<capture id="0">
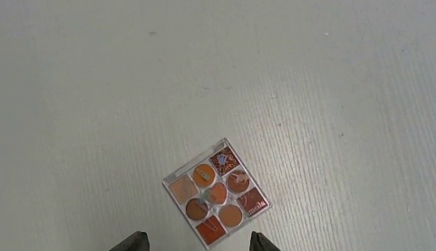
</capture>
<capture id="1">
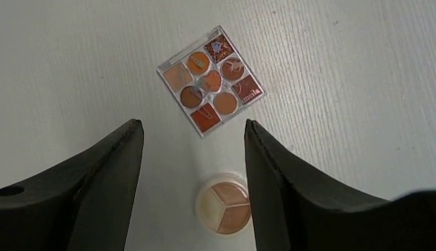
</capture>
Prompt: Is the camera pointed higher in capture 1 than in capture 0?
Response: no

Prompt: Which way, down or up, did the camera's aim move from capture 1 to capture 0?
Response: up

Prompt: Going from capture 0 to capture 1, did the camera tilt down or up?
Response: down

